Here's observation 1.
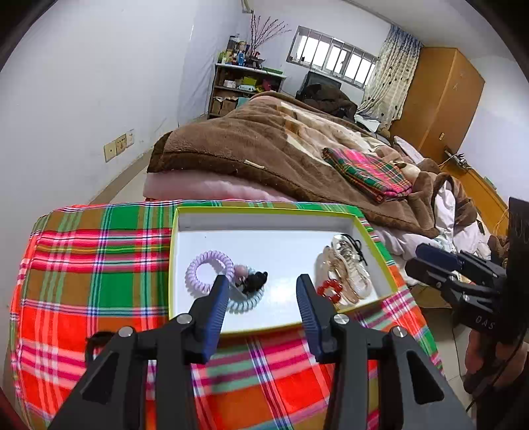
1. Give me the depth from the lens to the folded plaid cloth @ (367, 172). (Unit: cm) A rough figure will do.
62
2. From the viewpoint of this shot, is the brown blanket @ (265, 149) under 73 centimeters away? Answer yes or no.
Yes.
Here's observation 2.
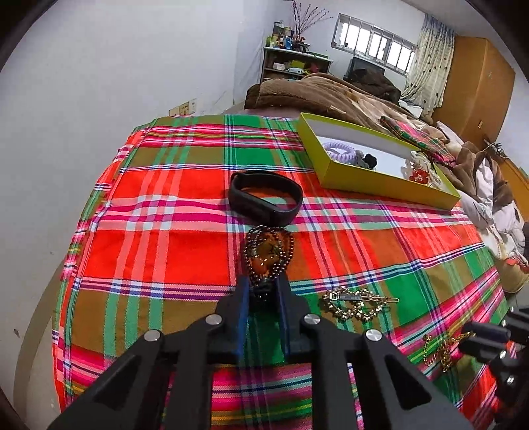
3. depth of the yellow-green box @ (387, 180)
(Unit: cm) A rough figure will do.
19
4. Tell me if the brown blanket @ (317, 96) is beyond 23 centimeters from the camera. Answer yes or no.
Yes.
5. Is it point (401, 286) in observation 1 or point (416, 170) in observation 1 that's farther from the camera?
point (416, 170) in observation 1
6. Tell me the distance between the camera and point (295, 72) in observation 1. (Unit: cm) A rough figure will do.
187
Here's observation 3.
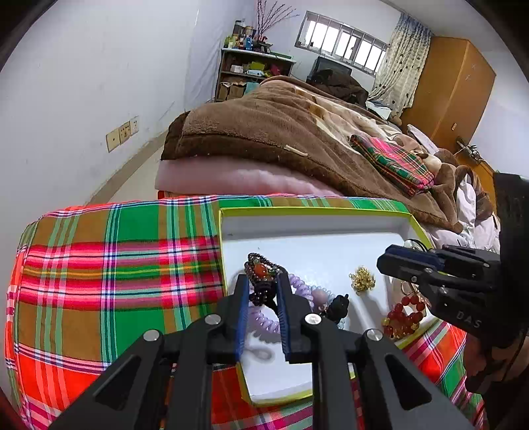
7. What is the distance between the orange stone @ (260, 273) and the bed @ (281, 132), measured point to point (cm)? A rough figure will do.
28
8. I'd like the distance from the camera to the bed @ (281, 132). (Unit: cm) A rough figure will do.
34
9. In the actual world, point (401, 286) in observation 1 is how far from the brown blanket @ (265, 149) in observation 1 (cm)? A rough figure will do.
40
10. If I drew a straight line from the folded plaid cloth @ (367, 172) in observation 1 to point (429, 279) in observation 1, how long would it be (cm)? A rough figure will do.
60
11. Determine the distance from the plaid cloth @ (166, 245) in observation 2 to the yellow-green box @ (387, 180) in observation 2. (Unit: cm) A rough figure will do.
23
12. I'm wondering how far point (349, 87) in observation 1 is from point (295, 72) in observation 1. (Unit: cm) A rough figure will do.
70
